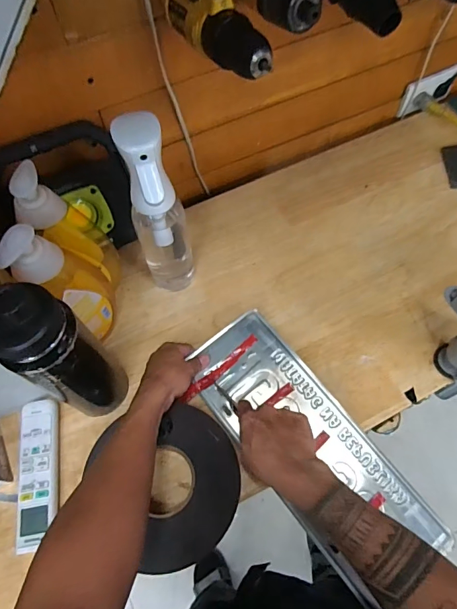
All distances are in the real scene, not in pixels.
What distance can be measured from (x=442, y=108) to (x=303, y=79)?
308 millimetres

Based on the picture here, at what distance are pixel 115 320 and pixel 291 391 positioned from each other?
27.7 centimetres

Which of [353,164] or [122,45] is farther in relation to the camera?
[353,164]

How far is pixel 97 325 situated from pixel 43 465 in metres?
0.19

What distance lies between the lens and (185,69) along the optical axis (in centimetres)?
55.9

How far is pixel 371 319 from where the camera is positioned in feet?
2.00

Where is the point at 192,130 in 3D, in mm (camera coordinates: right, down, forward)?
(-56, -271, 642)

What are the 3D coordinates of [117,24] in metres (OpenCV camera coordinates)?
(-0.129, -0.324, 0.479)

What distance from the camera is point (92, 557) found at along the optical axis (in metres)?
0.30

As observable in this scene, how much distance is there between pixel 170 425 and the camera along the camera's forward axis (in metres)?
0.53

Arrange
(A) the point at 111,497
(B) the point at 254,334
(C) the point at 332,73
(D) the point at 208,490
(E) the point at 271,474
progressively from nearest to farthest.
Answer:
1. (A) the point at 111,497
2. (E) the point at 271,474
3. (D) the point at 208,490
4. (B) the point at 254,334
5. (C) the point at 332,73

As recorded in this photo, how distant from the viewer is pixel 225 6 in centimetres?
39.1

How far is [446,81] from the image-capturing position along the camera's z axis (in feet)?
2.69

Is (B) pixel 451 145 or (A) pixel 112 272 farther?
(B) pixel 451 145

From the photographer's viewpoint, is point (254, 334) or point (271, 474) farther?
point (254, 334)

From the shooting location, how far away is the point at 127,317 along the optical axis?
61.1 centimetres

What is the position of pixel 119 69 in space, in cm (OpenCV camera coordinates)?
(-13.7, -29.5, 51.8)

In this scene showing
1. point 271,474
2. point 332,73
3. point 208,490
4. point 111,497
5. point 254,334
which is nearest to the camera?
point 111,497

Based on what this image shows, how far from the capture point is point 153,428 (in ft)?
1.38

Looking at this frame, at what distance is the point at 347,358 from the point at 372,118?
0.52 m

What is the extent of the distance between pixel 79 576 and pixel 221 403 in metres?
0.28

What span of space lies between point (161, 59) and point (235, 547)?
122.3 centimetres

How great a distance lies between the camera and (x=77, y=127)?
0.57 m
